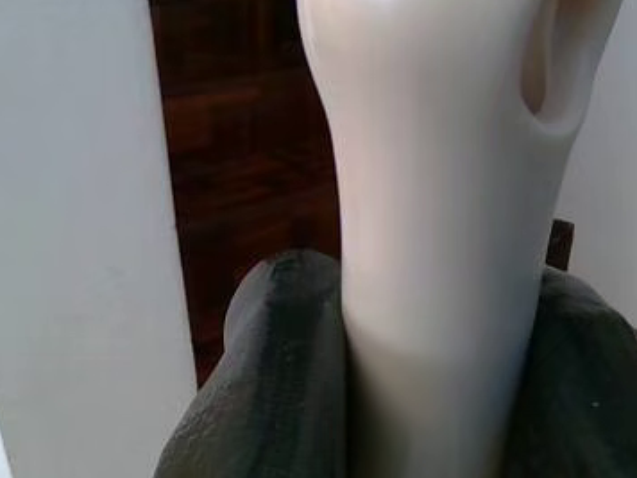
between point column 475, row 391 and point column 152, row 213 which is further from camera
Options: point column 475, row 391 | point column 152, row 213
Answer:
point column 152, row 213
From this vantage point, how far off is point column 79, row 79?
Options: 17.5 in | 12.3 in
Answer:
17.5 in
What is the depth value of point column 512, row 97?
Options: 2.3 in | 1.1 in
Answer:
2.3 in
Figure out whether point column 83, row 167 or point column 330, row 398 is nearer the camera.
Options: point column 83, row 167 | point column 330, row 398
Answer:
point column 330, row 398
